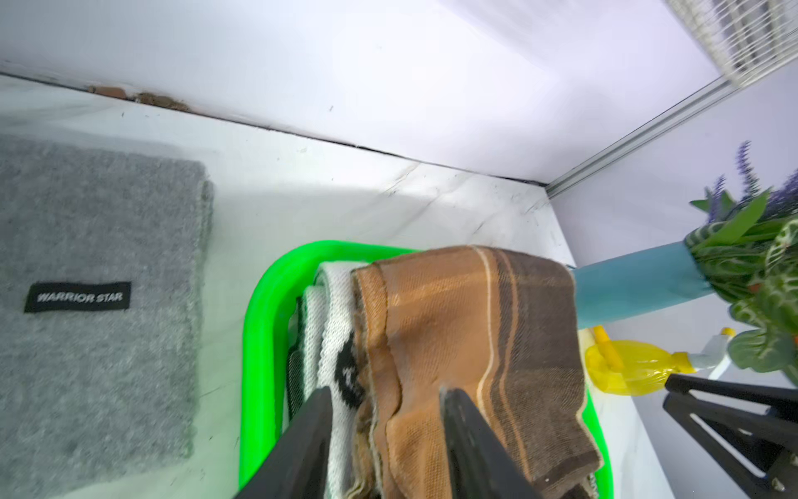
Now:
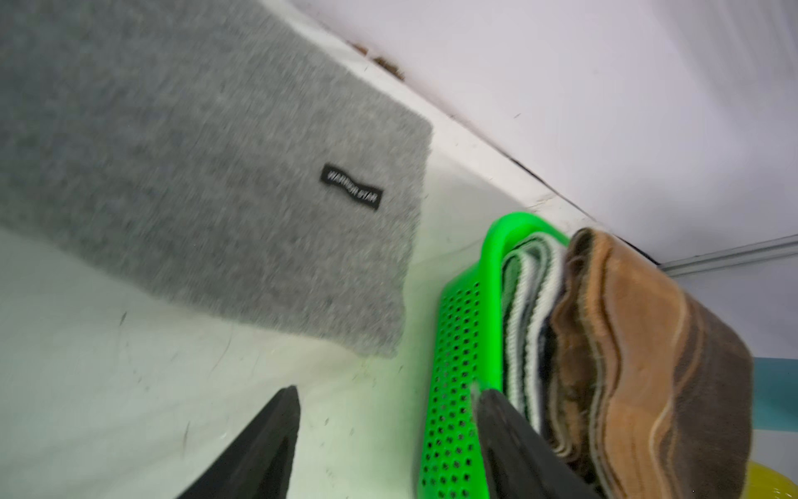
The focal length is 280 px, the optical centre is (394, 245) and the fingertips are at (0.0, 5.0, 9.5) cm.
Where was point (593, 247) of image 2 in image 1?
[361, 284]
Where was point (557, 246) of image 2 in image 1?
[336, 279]
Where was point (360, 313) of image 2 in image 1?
[127, 436]
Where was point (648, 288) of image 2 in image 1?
[439, 291]
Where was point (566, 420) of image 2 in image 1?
[359, 452]
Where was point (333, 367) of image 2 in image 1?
[140, 486]
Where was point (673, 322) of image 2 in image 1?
[480, 298]
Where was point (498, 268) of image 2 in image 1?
[267, 329]
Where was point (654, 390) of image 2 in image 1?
[461, 374]
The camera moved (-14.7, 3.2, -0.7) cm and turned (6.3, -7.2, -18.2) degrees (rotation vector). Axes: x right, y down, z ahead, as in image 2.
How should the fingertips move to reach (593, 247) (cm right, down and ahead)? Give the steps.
Same point in image 1: (361, 284)
Lens distortion: small
Corrected for the turn = (361, 284) rotated by (-6.3, 7.2, 18.2) degrees = (380, 308)
Shift in x = 380 − 593 = -213 px
Pixels from centre = 380 − 394 = -14 px
Depth = (focal length × move right − pixels from centre × move ahead) / shift = (280 × (-14.7) − (-14) × (-0.7)) / (-213) = (-4116 − 9.8) / (-213) = -4125.8 / (-213) = 19.4 cm
Right of the camera = (x − centre x) × depth / focal length = (593 − 394) × 19.4 / 280 = 13.8 cm
Down from the camera = (y − centre y) × depth / focal length = (247 − 245) × 19.4 / 280 = 0.1 cm
From the fingertips = (right, down, depth) − fingertips = (13.8, 0.1, 19.4) − (0.0, 5.0, 9.5) = (13.8, -4.9, 9.9) cm
If I closed now, would that point be between the fingertips? no
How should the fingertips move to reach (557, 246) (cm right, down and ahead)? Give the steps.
Same point in image 1: (336, 279)
Lens distortion: small
Corrected for the turn = (336, 279) rotated by (-6.3, 7.2, 18.2) degrees = (358, 295)
Shift in x = 358 − 557 = -199 px
Pixels from centre = 358 − 394 = -36 px
Depth = (focal length × move right − pixels from centre × move ahead) / shift = (280 × (-14.7) − (-36) × (-0.7)) / (-199) = (-4116 − 25.2) / (-199) = -4141.2 / (-199) = 20.8 cm
Right of the camera = (x − centre x) × depth / focal length = (557 − 394) × 20.8 / 280 = 12.1 cm
Down from the camera = (y − centre y) × depth / focal length = (246 − 245) × 20.8 / 280 = 0.1 cm
From the fingertips = (right, down, depth) − fingertips = (12.1, 0.1, 20.8) − (0.0, 5.0, 9.5) = (12.1, -4.9, 11.3) cm
If I closed now, would that point be between the fingertips? no
